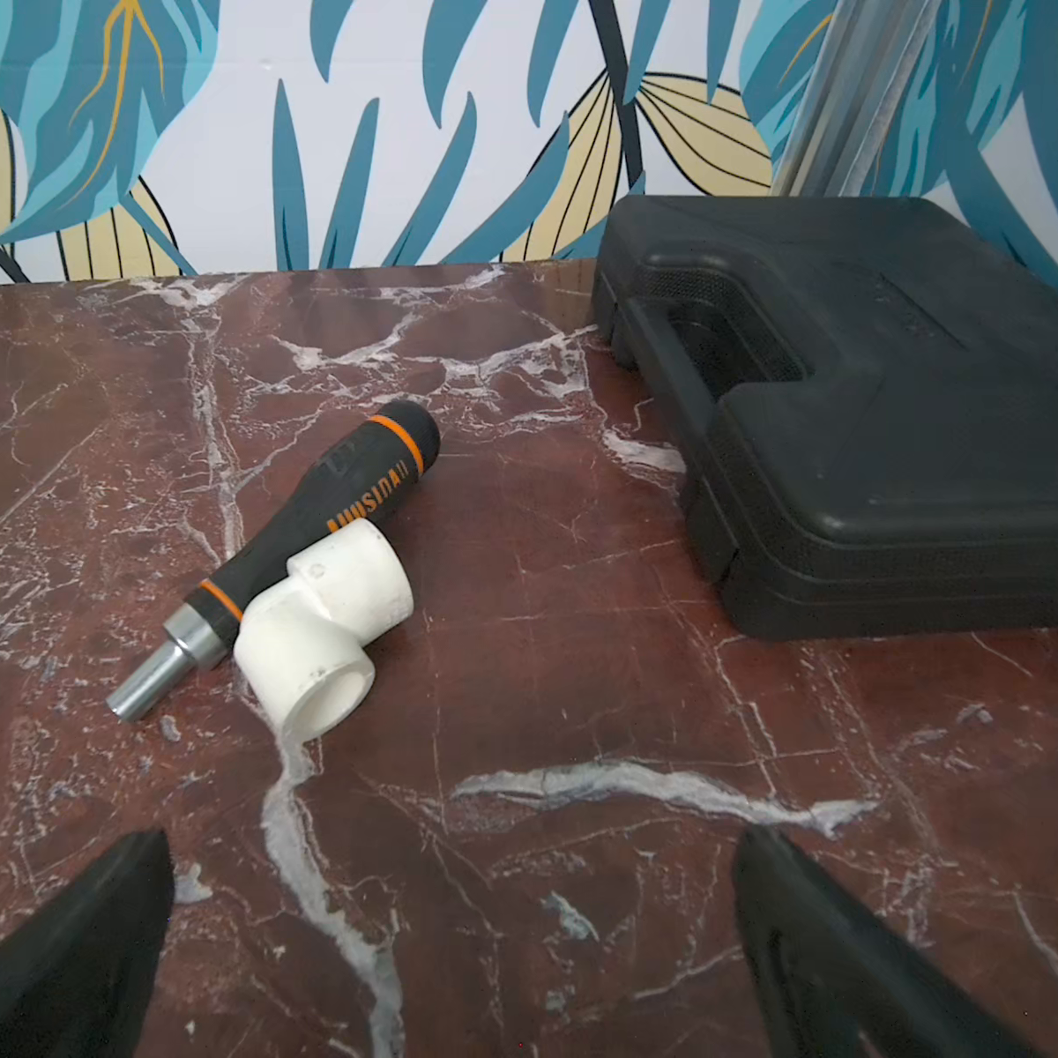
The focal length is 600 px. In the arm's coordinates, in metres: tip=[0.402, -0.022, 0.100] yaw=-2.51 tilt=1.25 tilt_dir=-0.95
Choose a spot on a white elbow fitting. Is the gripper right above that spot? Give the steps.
White elbow fitting: pixel (342, 597)
Where the gripper would land: (441, 978)
Gap right in the image ~ -0.034 m
Gap up in the image ~ 0.088 m
Image right, in the arm's axes = (cos(yaw), sin(yaw)) = (cos(-2.51), sin(-2.51)) = (-0.807, -0.590)
Image up, in the arm's axes = (-sin(yaw), cos(yaw)) = (0.590, -0.807)
Move = gap right * image right + gap up * image up = -0.034 * (-0.807, -0.590) + 0.088 * (0.590, -0.807) = (0.079, -0.051) m
Goal = tip + move = (0.402, -0.022) + (0.079, -0.051) = (0.481, -0.073) m
Distance to move = sqrt(0.079**2 + (-0.051)**2) = 0.094 m
Lined up (within 0.02 m)? 0.094 >= 0.02, so no
